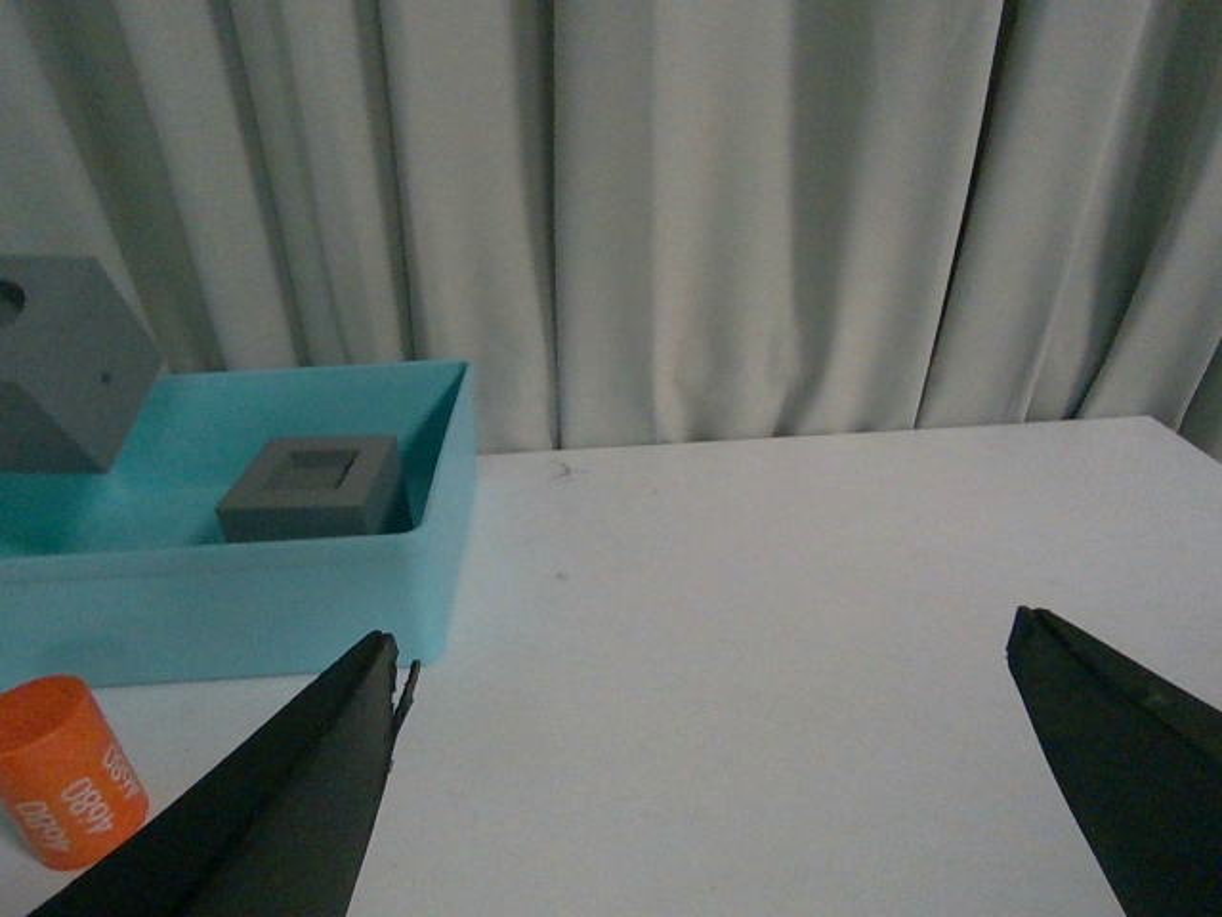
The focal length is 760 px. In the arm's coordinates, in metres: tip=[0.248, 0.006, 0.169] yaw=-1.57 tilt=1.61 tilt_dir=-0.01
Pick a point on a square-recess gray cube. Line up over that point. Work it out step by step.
Square-recess gray cube: at (312, 486)
Going straight down, the gripper lands: below the picture
Offset right in the picture ≈ -0.205 m
Offset up in the picture ≈ 0.345 m
Picture right, in the arm's axes = (cos(yaw), sin(yaw)) = (cos(-1.57), sin(-1.57)) = (0.001, -1.000)
Picture up, in the arm's axes = (-sin(yaw), cos(yaw)) = (1.000, 0.001)
Move = offset right × picture right + offset up × picture up = -0.205 × (0.001, -1.000) + 0.345 × (1.000, 0.001) = (0.345, 0.205) m
Goal = tip + move = (0.248, 0.006) + (0.345, 0.205) = (0.593, 0.211) m
Distance to move = √(0.345² + 0.205²) = 0.401 m
Lined up already (within 0.02 m)? 0.401 ≥ 0.02, so no
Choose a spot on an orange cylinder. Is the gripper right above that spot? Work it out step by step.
Orange cylinder: at (73, 797)
Going straight down, the gripper lands: below the picture
Offset right in the picture ≈ -0.255 m
Offset up in the picture ≈ 0.151 m
Picture right, in the arm's axes = (cos(yaw), sin(yaw)) = (cos(-1.57), sin(-1.57)) = (0.001, -1.000)
Picture up, in the arm's axes = (-sin(yaw), cos(yaw)) = (1.000, 0.001)
Move = offset right × picture right + offset up × picture up = -0.255 × (0.001, -1.000) + 0.151 × (1.000, 0.001) = (0.151, 0.255) m
Goal = tip + move = (0.248, 0.006) + (0.151, 0.255) = (0.399, 0.261) m
Distance to move = √(0.151² + 0.255²) = 0.296 m
Lined up (within 0.02 m)? 0.296 ≥ 0.02, so no
